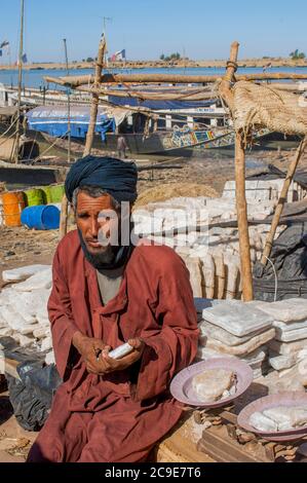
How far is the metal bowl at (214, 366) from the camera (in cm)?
256.2
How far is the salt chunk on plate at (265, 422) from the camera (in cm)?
224.4
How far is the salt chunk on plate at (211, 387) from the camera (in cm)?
249.6
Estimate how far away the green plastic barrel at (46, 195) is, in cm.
1227.3
